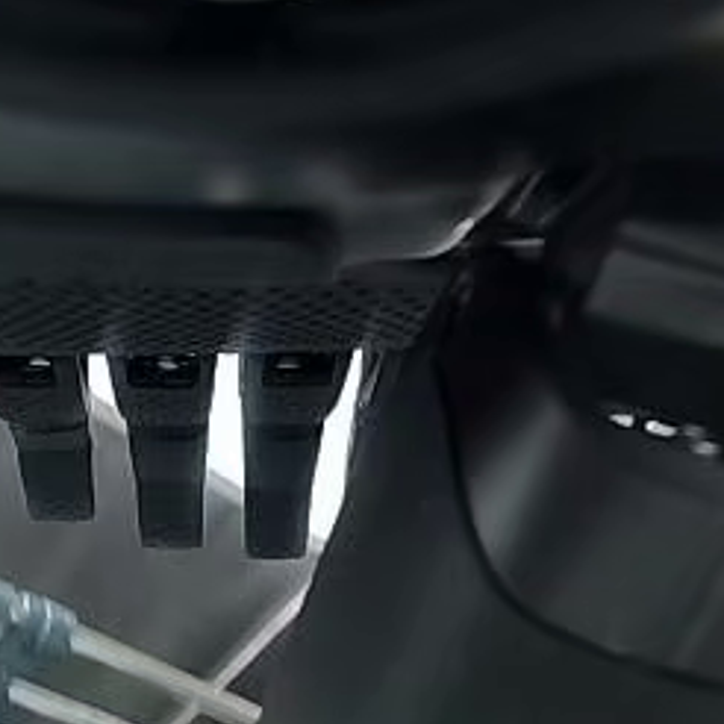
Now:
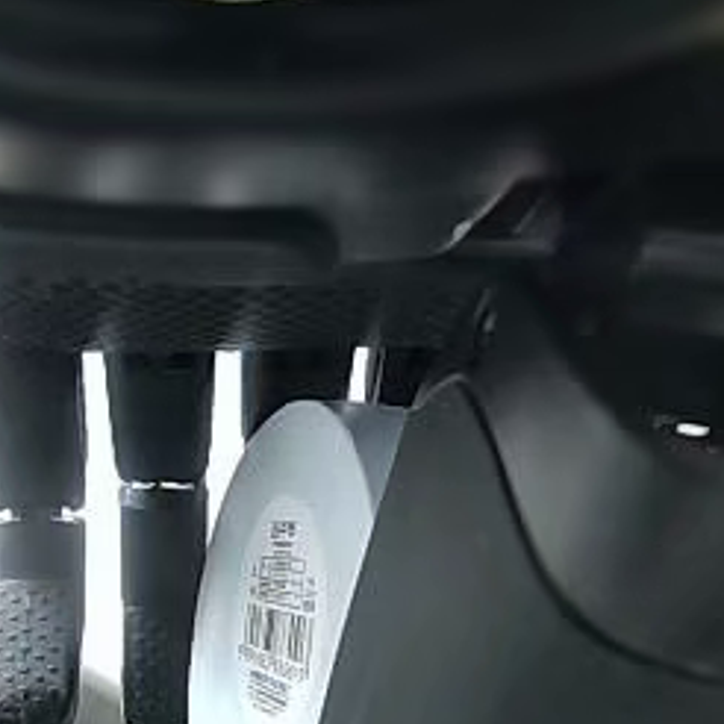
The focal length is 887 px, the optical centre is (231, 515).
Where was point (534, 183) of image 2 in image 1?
on the gripper
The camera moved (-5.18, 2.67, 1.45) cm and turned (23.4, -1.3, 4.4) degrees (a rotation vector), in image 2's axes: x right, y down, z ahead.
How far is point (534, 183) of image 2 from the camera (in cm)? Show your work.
Same point in image 1: it moves with the camera, so can't triangulate
Depth by eye ≈ 5.6 cm
